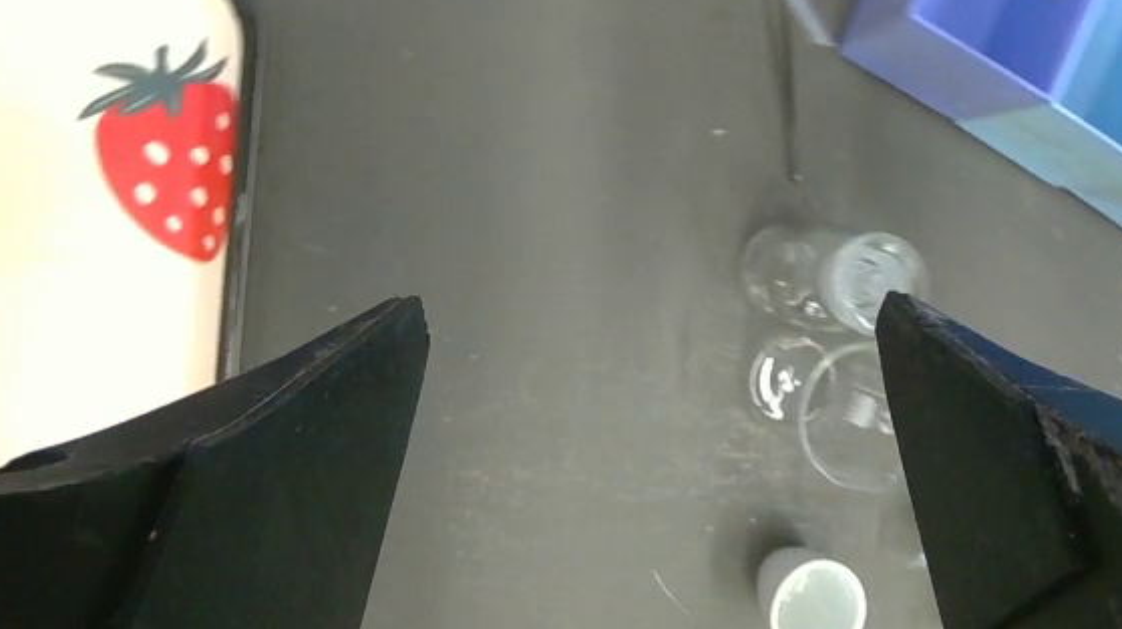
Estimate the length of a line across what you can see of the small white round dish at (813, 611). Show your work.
True size ≈ 4.8 cm
Edge pixels: (761, 606), (865, 606)
Size in the image = 865 - 761 = 104 px
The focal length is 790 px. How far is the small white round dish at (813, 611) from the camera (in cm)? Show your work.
Distance from the camera = focal length · true size / size in the image = 790 · 4.8 / 104 = 36.5 cm
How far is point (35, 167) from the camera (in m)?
0.301
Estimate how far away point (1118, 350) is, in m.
0.423
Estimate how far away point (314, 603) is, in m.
0.102
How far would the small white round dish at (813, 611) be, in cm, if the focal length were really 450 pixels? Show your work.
Distance from the camera = focal length · true size / size in the image = 450 · 4.8 / 104 = 20.8 cm
